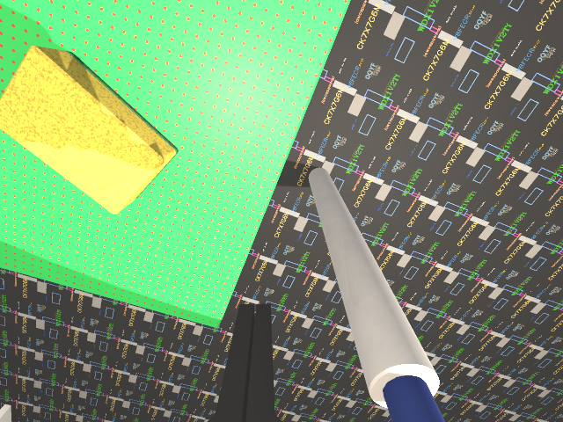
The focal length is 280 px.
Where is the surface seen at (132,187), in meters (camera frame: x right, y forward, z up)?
(-0.121, 0.224, 0.019)

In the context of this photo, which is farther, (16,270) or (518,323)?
(518,323)

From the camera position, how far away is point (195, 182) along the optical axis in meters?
0.262

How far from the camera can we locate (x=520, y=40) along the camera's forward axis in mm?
974

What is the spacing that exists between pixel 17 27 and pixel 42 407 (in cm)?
259.6

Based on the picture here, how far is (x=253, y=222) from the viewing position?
27.9 centimetres

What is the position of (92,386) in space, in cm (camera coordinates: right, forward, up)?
(-120.1, 175.4, -111.7)

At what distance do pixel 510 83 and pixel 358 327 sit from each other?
116.0 cm

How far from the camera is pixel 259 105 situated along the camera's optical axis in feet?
0.766

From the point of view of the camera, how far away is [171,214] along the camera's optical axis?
10.84 inches

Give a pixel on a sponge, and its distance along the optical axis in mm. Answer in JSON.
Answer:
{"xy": [83, 127], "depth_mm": 204}

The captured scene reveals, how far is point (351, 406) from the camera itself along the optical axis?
72.17 inches

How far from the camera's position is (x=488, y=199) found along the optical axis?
1.222m

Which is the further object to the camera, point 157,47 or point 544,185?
point 544,185

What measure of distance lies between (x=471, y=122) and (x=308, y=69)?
1.157 meters

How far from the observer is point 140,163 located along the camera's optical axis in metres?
0.216

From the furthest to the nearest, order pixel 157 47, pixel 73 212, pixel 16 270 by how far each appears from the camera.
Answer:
1. pixel 16 270
2. pixel 73 212
3. pixel 157 47

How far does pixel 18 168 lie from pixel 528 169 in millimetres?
1582
